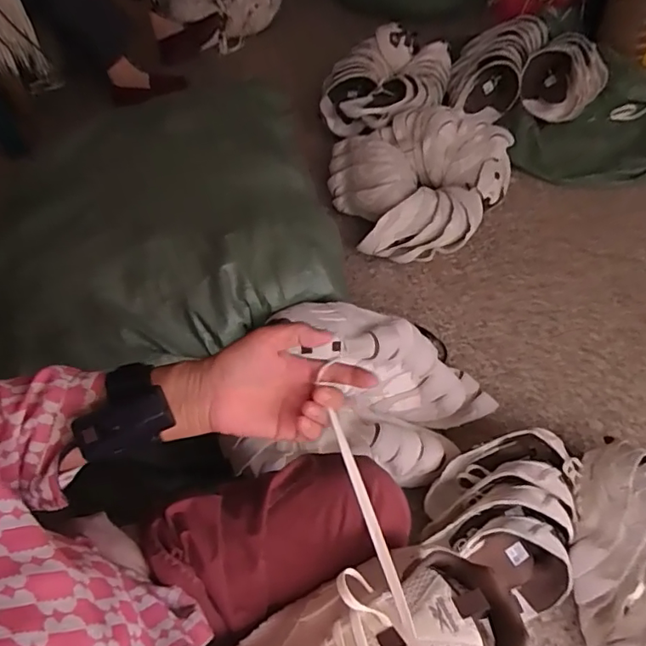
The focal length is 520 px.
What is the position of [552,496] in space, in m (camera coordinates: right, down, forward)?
(0.332, 0.256, 0.765)

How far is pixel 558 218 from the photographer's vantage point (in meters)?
1.307

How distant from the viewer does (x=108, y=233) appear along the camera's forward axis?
83.6cm

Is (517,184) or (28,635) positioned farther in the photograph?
(517,184)

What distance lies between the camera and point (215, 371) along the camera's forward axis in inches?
16.00

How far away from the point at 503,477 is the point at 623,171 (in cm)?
92.0

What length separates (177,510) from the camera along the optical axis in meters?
0.435

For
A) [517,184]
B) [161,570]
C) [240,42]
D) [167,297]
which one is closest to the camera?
[161,570]

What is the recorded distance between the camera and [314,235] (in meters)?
0.930

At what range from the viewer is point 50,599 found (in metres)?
0.251

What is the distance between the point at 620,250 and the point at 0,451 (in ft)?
4.160

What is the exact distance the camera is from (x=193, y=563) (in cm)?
40.7

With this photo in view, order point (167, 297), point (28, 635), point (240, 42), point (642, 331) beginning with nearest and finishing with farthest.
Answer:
point (28, 635)
point (167, 297)
point (642, 331)
point (240, 42)

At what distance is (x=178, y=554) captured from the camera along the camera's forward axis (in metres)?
0.409

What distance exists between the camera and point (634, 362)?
1.054m

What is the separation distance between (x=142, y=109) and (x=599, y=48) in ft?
3.817

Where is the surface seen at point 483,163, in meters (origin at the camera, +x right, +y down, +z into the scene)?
(0.343, -0.338, 1.216)

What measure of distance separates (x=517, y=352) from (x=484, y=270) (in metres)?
0.216

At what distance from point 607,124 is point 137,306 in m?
1.287

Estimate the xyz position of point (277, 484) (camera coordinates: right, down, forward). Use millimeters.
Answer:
(-42, 148, 461)

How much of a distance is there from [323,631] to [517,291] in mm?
940

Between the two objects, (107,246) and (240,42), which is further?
(240,42)
